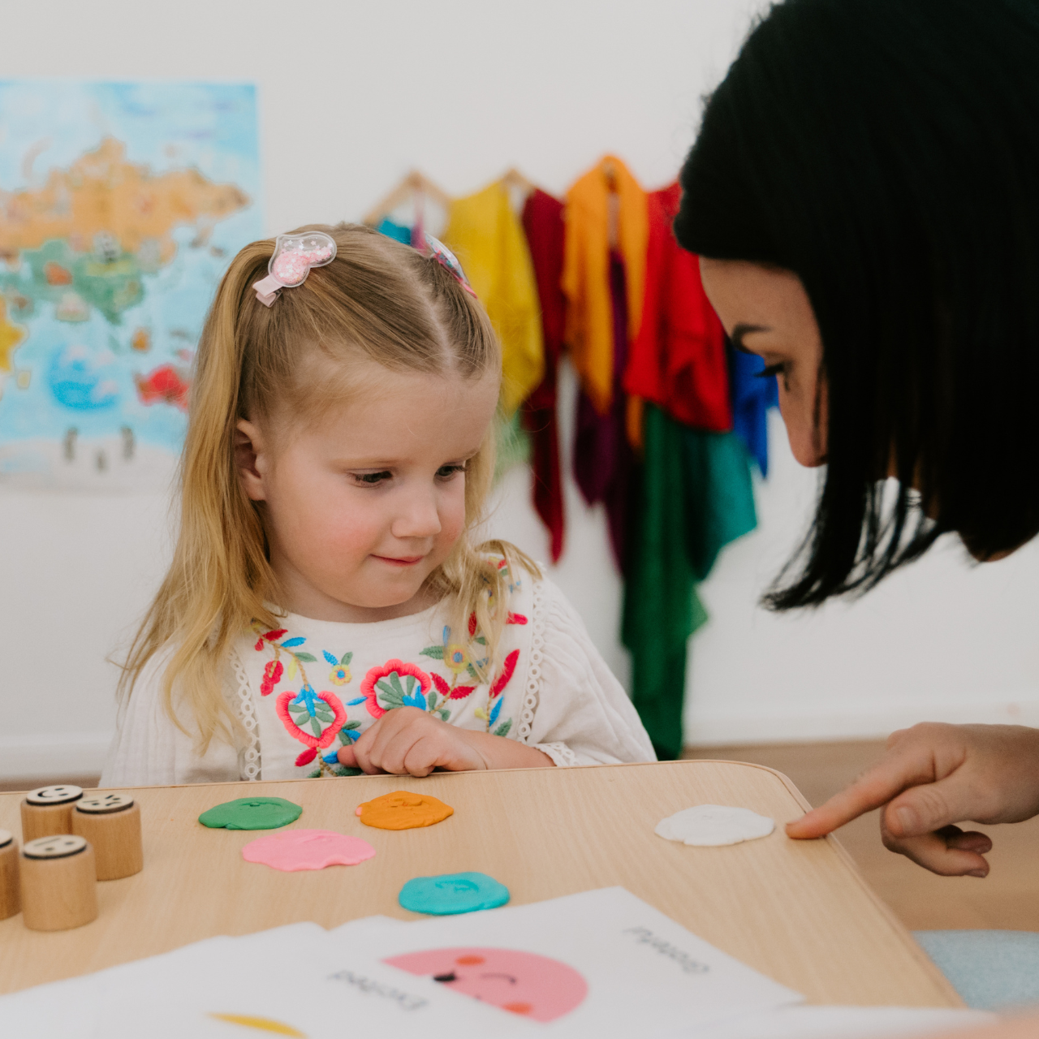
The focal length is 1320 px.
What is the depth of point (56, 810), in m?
0.771
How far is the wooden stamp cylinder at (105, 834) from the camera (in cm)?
73.8
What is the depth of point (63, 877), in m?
0.662
